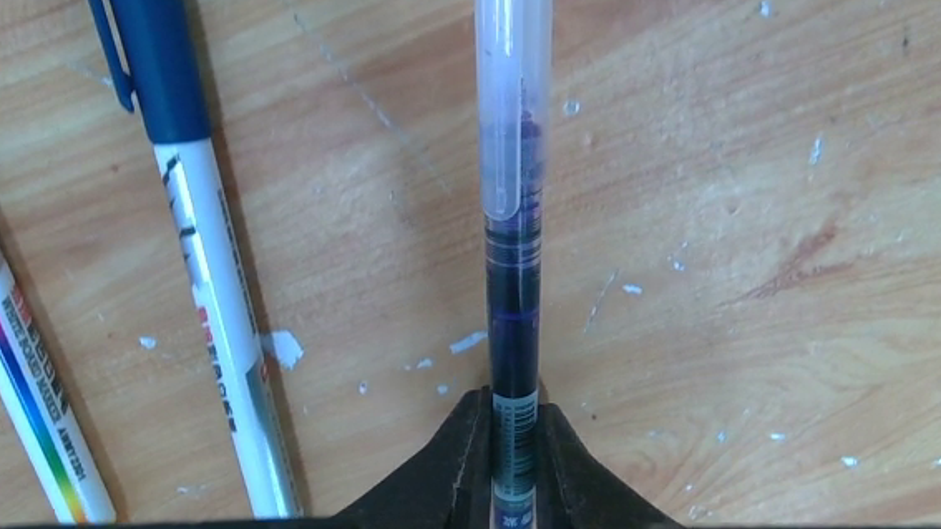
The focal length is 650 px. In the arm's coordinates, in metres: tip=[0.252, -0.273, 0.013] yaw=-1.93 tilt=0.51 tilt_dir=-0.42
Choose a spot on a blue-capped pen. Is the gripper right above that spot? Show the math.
Blue-capped pen: pixel (199, 242)
Spot straight below the gripper: (513, 409)
Offset right in the picture ≈ -0.061 m
Offset up in the picture ≈ 0.041 m
Picture right, in the arm's axes = (cos(yaw), sin(yaw)) = (cos(-1.93), sin(-1.93)) = (-0.352, -0.936)
Picture up, in the arm's axes = (-sin(yaw), cos(yaw)) = (0.936, -0.352)
Move = offset right × picture right + offset up × picture up = -0.061 × (-0.352, -0.936) + 0.041 × (0.936, -0.352) = (0.060, 0.043) m
Target = tip + move = (0.252, -0.273) + (0.060, 0.043) = (0.312, -0.230) m
Length of the move = √(0.060² + 0.043²) = 0.074 m
Lined up (within 0.02 m)? 0.074 ≥ 0.02, so no
